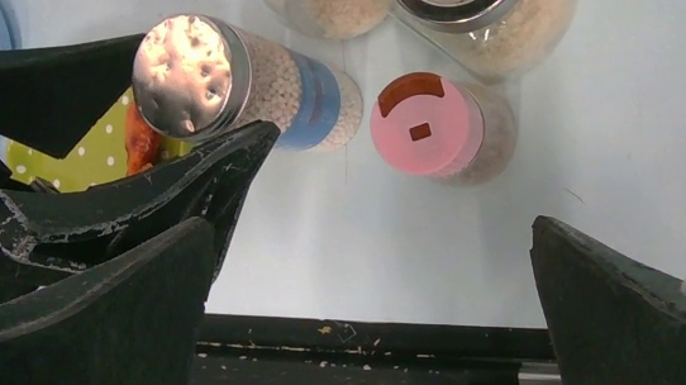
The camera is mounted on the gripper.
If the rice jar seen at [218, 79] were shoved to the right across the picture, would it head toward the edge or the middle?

The middle.

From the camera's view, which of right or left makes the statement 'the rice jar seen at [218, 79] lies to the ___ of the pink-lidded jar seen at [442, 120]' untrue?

Right.

